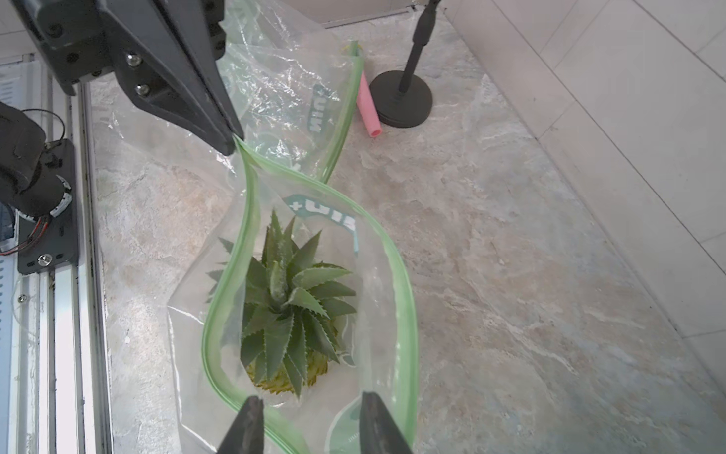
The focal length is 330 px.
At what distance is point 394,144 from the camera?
22.88 inches

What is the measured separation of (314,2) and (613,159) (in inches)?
23.84

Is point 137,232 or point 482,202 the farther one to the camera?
point 482,202

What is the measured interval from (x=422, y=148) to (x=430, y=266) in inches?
7.81

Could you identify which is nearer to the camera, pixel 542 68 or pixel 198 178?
pixel 198 178

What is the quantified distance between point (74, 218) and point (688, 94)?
788 millimetres

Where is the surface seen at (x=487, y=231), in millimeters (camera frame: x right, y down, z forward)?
(181, 7, 539)

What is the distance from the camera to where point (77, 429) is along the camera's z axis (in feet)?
1.096

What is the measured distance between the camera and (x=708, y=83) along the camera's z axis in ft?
1.417

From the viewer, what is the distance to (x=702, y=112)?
437 mm

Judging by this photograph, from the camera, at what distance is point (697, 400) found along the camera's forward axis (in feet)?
1.611

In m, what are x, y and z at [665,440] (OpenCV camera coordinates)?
(0.350, 0.233, 0.460)

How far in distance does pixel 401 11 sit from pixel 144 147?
598 mm

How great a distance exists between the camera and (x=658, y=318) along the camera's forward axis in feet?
1.745

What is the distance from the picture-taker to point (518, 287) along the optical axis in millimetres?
510

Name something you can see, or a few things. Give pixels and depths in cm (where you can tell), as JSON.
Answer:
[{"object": "clear plastic zip-top bag", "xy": [380, 347]}, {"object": "pink tube", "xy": [369, 108], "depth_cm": 56.9}, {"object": "black round-based microphone stand", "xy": [401, 94], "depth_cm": 60.7}, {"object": "green crown", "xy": [291, 314]}, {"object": "beige marbled tabletop", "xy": [519, 212], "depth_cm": 56.4}, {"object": "crumpled empty clear bag", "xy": [287, 74]}]

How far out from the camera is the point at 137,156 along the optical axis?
0.485 metres

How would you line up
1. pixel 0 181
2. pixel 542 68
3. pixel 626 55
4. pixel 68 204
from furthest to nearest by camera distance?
1. pixel 542 68
2. pixel 626 55
3. pixel 68 204
4. pixel 0 181
